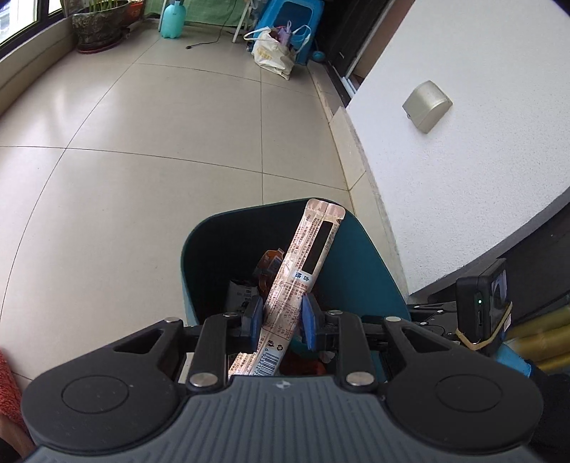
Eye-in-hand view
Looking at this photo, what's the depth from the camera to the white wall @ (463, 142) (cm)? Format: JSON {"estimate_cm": 45.3}
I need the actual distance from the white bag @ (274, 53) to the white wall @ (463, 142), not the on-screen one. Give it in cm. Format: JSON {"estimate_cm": 104.0}
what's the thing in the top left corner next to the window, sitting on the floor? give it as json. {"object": "potted plant"}
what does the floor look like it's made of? it looks like large, pale, smooth tiles.
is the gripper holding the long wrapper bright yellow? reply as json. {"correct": false, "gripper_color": "black"}
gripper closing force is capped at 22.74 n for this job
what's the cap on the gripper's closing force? 22.74 n
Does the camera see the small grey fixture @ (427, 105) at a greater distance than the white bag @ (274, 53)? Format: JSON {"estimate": false}
